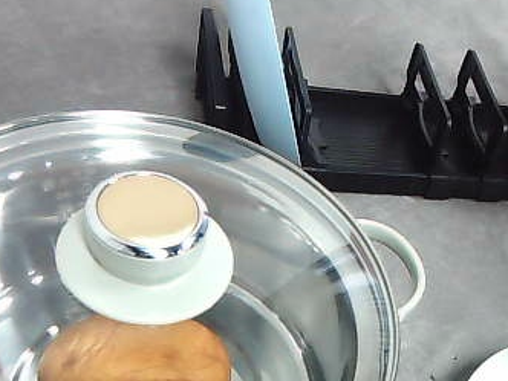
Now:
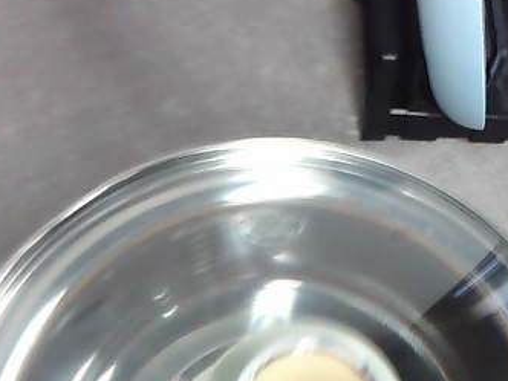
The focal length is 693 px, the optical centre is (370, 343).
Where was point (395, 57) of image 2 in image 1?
[225, 108]
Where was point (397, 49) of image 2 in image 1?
[226, 103]
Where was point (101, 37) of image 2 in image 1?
out of view
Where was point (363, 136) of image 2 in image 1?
hidden
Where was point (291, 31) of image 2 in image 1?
hidden
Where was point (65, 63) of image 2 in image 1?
out of view
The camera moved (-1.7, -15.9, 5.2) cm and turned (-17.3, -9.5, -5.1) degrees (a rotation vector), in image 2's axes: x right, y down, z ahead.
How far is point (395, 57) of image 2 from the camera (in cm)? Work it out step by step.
In image 1: (225, 108)
Lens distortion: small
Without the rotation = (225, 108) rotated by (17.3, 9.5, 5.1) degrees = (363, -162)
Parallax in y = -162 − 57 = -219 px
Pixels from centre = -162 − 343 = -505 px
Depth = (focal length × move down − pixels from centre × move ahead) ÷ parallax = (693 × (-15.9) − (-505) × 5.2) ÷ (-219) = (-11018.7 − (-2626)) ÷ (-219) = -8392.7 ÷ (-219) = 38.3 cm
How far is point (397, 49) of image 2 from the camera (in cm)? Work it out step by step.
In image 1: (226, 103)
Lens distortion: small
Without the rotation = (226, 103) rotated by (17.3, 9.5, 5.1) degrees = (364, -169)
Parallax in y = -169 − 49 = -218 px
Pixels from centre = -169 − 343 = -512 px
Depth = (focal length × move down − pixels from centre × move ahead) ÷ parallax = (693 × (-15.9) − (-512) × 5.2) ÷ (-218) = (-11018.7 − (-2662.4)) ÷ (-218) = -8356.3 ÷ (-218) = 38.3 cm
